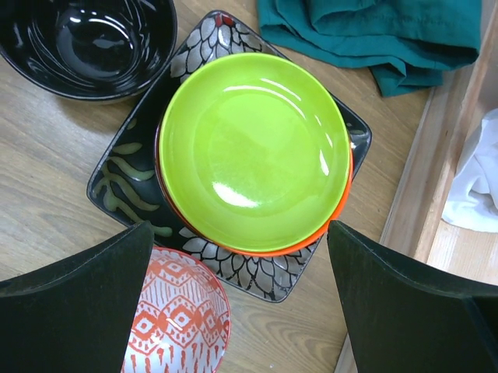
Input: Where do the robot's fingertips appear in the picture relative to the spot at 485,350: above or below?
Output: above
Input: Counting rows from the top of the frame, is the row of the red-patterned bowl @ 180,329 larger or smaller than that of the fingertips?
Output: larger
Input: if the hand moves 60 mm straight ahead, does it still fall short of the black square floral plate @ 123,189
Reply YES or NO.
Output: YES
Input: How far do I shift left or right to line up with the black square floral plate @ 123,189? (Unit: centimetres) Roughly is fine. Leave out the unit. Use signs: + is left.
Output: 9
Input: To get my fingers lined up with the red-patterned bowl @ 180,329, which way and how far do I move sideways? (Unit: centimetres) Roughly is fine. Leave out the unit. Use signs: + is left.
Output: 5
